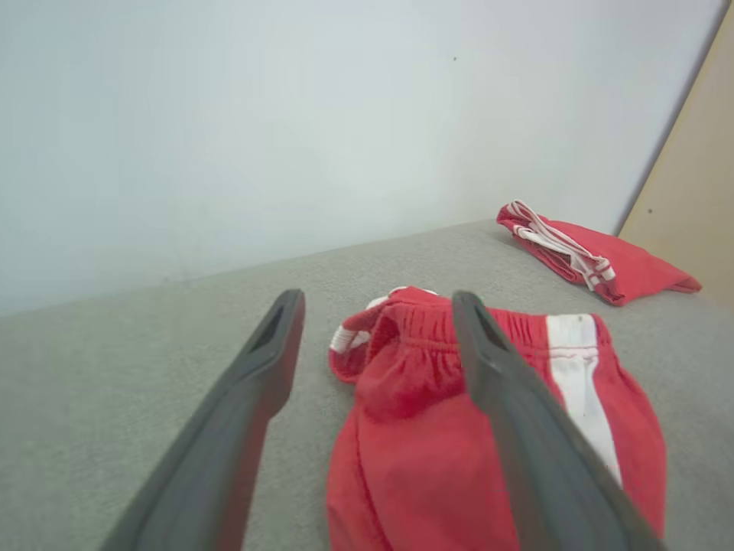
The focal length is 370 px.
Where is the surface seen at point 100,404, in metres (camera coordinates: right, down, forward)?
(-0.144, 0.070, 0.191)

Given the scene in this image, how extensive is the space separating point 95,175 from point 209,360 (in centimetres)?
30.1

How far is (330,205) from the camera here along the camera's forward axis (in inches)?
22.64

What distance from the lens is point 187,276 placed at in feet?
1.640

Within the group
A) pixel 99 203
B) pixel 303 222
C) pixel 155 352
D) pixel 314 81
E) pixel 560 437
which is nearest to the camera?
pixel 560 437

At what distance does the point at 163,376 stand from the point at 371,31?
481mm

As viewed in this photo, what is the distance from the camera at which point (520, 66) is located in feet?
2.130

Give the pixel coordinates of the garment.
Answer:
(424, 428)

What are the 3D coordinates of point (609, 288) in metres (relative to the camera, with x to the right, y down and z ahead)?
(0.247, 0.013, 0.371)

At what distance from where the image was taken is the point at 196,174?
17.67 inches

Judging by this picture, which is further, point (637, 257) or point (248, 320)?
point (637, 257)

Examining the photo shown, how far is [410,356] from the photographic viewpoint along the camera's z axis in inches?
6.16

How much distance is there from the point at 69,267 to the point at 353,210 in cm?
38.6

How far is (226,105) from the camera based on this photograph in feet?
1.421

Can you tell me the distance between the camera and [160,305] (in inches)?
10.80

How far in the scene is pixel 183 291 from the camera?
295 mm

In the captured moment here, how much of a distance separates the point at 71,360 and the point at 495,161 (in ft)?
2.382

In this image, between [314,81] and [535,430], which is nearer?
[535,430]
